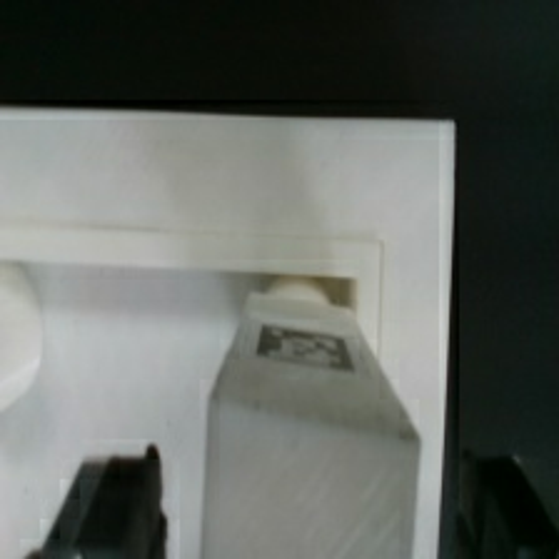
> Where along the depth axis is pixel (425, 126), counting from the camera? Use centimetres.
Approx. 11.6 cm
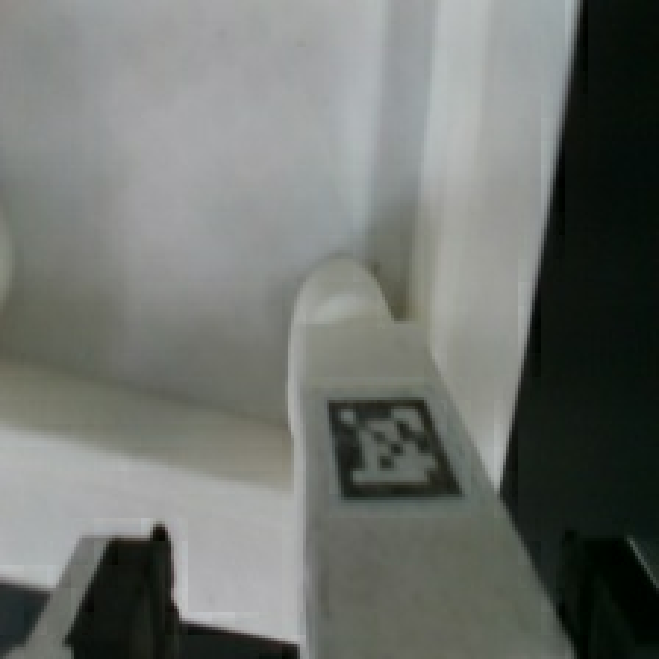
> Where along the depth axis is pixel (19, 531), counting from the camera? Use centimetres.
Approx. 12.4 cm
